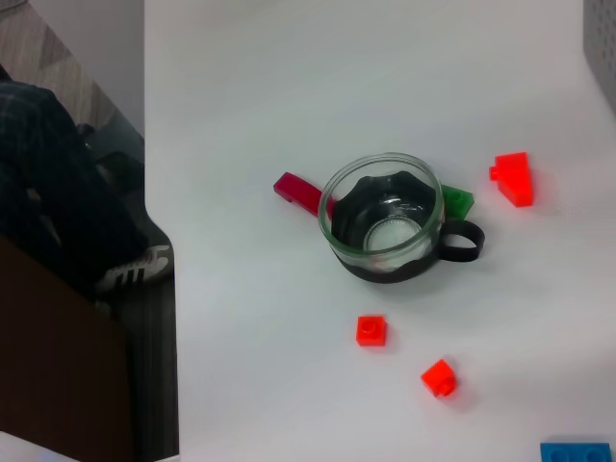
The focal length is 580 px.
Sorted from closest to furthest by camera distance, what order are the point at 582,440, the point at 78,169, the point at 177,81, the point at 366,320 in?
the point at 582,440, the point at 366,320, the point at 177,81, the point at 78,169

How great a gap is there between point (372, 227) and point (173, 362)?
3.254 feet

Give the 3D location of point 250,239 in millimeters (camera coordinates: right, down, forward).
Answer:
(-46, 3, 424)

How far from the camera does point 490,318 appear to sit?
1.098 ft

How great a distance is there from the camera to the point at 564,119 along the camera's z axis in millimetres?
393

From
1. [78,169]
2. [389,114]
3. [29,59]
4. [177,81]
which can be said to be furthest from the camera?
[29,59]

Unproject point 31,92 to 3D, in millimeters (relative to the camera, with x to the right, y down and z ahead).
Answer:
(-566, -284, 1180)

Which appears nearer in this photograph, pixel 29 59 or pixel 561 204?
pixel 561 204

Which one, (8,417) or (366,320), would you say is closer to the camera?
(366,320)

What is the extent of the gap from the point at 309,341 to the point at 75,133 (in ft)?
3.61

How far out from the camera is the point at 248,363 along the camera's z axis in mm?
370

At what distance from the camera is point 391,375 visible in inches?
13.19

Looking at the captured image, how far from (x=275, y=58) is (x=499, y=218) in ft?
0.87

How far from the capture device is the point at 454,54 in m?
0.46

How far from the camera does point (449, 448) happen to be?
0.30 meters

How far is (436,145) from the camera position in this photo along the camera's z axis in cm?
41.5

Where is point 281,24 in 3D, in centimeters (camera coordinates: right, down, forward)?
(-3.0, -19.8, 55.2)

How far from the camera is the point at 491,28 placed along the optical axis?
0.46m

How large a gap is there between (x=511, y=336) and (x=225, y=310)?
18.4 centimetres

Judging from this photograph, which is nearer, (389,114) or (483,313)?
(483,313)

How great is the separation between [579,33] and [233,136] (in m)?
0.28

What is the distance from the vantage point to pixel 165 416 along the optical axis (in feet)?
3.96

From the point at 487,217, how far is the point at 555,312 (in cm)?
7.5
